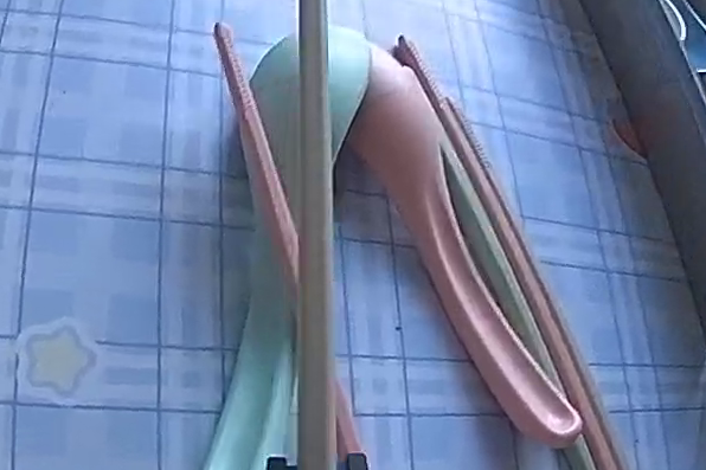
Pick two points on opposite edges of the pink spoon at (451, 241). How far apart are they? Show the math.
True span ≈ 11.7 cm
Opposite edges: (368, 84), (559, 446)
Span in pixels = √((559 − 368)² + (446 − 84)²) = 409 px
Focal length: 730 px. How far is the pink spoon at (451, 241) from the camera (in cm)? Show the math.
Depth = focal length × true span / span in pixels = 730 × 11.7 / 409 = 20.9 cm
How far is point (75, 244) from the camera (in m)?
0.180
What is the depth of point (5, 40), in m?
0.191
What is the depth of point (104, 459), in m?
0.165
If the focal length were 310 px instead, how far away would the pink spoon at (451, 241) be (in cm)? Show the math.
Depth = focal length × true span / span in pixels = 310 × 11.7 / 409 = 8.9 cm
